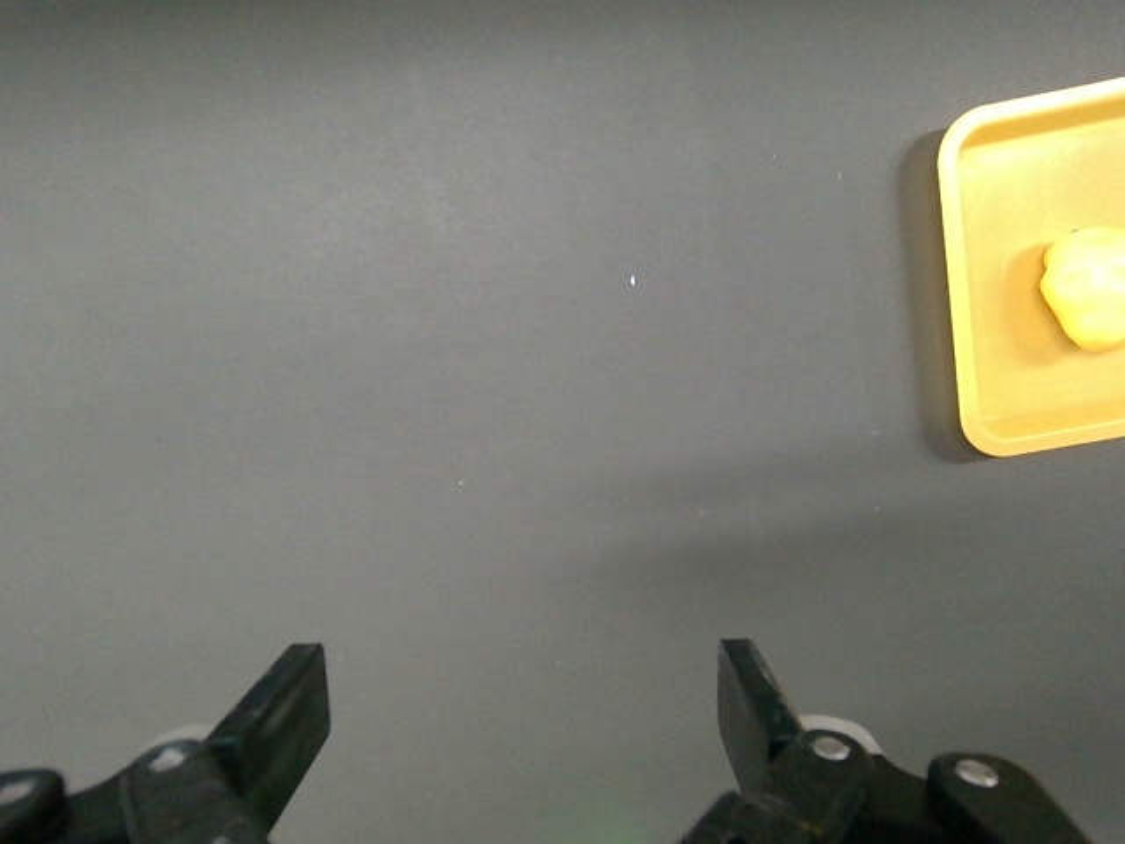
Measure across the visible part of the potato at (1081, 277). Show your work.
True size ~ 8.7 cm
Opposite edges: (1081, 229), (1081, 349)
Apparent size = 349 - 229 = 120 px
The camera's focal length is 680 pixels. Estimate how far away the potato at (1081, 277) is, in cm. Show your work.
Depth = focal length * true size / apparent size = 680 * 8.7 / 120 = 49.3 cm
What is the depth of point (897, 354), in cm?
54.8
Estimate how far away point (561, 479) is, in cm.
57.1
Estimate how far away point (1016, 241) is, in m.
0.529
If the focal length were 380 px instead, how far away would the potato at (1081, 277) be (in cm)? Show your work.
Depth = focal length * true size / apparent size = 380 * 8.7 / 120 = 27.5 cm
